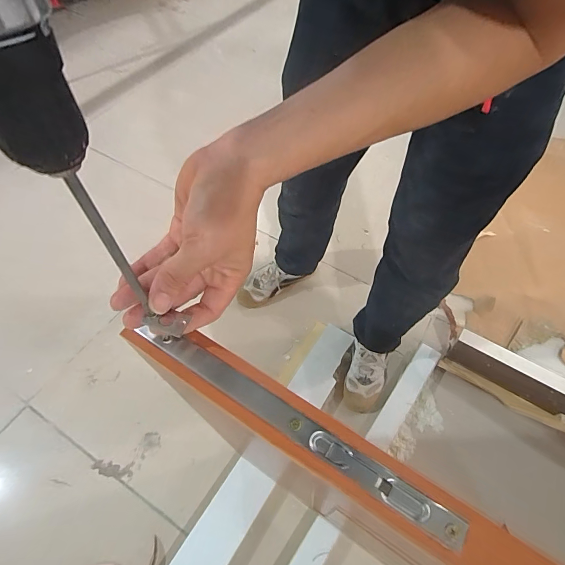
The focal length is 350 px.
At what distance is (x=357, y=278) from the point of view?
45.70 inches

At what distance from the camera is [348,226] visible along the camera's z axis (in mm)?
1269

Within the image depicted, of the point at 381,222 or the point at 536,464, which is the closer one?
the point at 536,464

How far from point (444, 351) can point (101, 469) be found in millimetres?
967

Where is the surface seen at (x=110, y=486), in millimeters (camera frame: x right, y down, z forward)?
(-415, 493, 855)

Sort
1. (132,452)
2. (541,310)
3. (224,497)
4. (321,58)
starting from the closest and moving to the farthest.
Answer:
1. (321,58)
2. (224,497)
3. (132,452)
4. (541,310)

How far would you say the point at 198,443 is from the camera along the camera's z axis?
0.897m

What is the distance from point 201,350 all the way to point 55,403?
2.889ft

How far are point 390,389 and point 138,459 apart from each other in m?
0.673

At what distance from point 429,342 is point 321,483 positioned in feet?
1.666

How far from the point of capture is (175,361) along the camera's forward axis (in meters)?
0.300

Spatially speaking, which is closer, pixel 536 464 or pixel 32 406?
pixel 536 464

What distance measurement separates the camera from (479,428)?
3.058ft

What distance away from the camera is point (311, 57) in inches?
20.04

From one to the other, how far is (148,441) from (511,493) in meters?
0.911

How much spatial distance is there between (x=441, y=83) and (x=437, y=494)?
0.957 feet

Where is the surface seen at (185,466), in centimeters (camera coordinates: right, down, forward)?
(-24.0, 45.9, 87.4)

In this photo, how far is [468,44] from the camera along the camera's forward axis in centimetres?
25.2

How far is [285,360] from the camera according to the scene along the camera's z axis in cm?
100.8

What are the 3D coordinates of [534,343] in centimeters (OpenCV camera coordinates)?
(74.4, 18.1, 101.1)

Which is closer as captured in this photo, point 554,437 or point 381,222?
point 554,437

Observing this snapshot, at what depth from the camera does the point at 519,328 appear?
41.06 inches

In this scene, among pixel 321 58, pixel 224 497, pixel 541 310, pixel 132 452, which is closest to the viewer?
pixel 321 58
